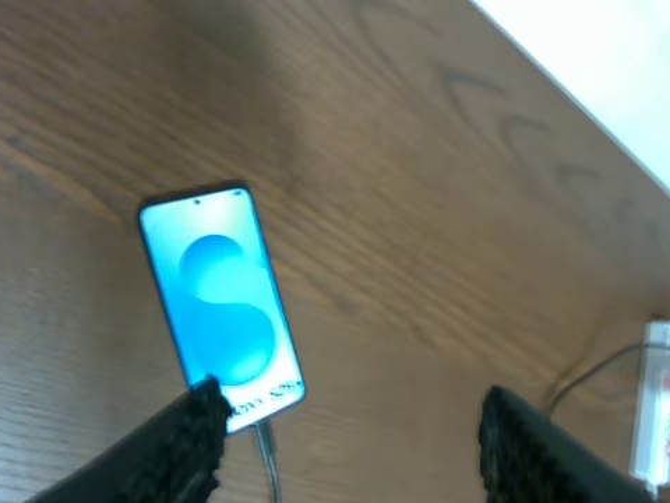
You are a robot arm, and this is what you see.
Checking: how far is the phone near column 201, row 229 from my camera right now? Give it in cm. 29.5
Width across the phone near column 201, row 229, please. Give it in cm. 7.3
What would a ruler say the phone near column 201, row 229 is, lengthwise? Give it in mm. 161
